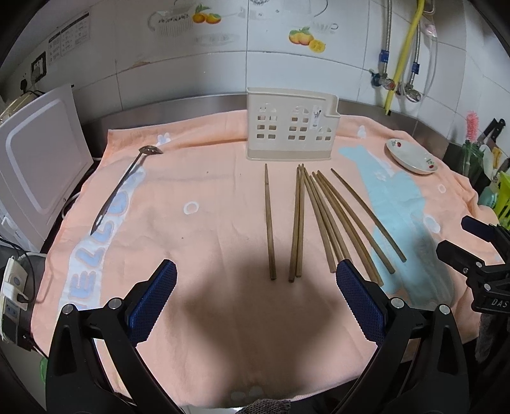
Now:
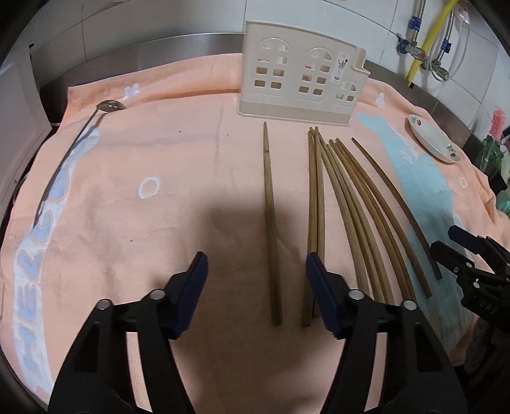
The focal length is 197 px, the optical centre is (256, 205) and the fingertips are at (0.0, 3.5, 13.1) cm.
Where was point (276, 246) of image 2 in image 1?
[272, 238]
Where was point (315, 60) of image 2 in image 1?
[297, 115]
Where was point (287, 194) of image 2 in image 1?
[280, 209]
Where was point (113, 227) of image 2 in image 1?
[168, 230]
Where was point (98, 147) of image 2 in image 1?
[149, 181]
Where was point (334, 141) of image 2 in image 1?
[316, 173]
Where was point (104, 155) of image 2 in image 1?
[155, 187]
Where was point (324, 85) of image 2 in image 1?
[306, 132]
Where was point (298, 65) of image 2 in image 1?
[286, 120]
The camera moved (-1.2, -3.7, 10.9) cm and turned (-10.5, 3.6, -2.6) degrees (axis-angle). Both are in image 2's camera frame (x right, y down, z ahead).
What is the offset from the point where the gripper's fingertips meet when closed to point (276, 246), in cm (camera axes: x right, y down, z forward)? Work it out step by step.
Match in image 1: (272, 238)
Lens distortion: small
With the camera's turn undone = (272, 238) rotated by (10.5, -3.6, 2.6) degrees = (259, 202)
Shift in y = 202 - 246 = -44 px
Pixels from centre = 202 - 205 = -3 px
Depth = (focal length * move down - pixels from centre * move ahead) / shift = (197 * (-3.7) - (-3) * 10.9) / (-44) = (-728.9 - (-32.7)) / (-44) = -696.2 / (-44) = 15.8 cm
Right of the camera = (x - centre x) * depth / focal length = (276 - 256) * 15.8 / 197 = 1.6 cm
Down from the camera = (y - centre y) * depth / focal length = (246 - 205) * 15.8 / 197 = 3.3 cm
Offset = (right, down, depth) - fingertips = (1.6, 3.3, 15.8) - (0.0, 3.5, 13.1) = (1.6, -0.2, 2.7) cm
Would the fingertips close on that exact spot? no
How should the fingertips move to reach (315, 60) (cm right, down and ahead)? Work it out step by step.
Match in image 1: (297, 115)
Lens distortion: too large to triangulate
Depth by eye ~ 19.5 cm
Right of the camera ~ 7.6 cm
Down from the camera ~ -18.9 cm
Offset = (right, down, depth) - fingertips = (7.6, -18.9, 19.5) - (0.0, 3.5, 13.1) = (7.6, -22.4, 6.4) cm
Would the fingertips close on that exact spot? no
